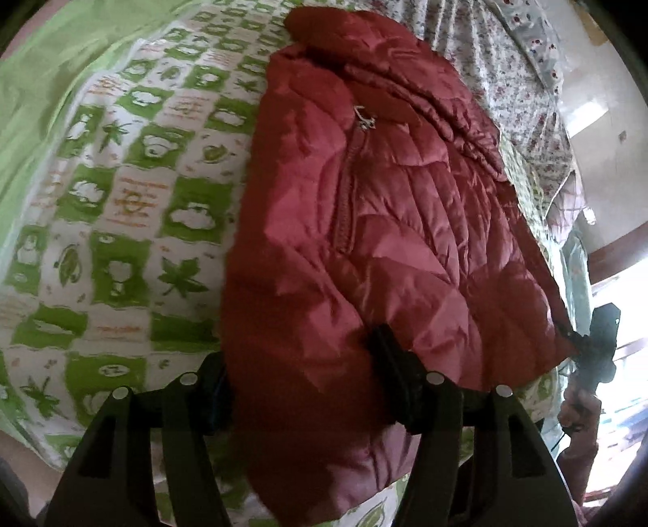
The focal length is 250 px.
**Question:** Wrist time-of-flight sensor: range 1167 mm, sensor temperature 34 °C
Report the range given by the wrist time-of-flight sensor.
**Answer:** 1167 mm

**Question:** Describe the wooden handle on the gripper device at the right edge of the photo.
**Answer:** It isn't wooden-looking; the device is black.

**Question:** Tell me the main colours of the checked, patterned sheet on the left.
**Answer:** The checked sheet is green and white.

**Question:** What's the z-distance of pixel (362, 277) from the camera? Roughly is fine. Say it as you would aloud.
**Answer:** five inches

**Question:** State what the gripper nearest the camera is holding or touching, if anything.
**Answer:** Its black jaws are at the lower part of the quilted garment and seem to be touching it, though a firm grip isn't clear.

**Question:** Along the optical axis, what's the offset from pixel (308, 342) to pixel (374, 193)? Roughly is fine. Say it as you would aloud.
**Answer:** three inches

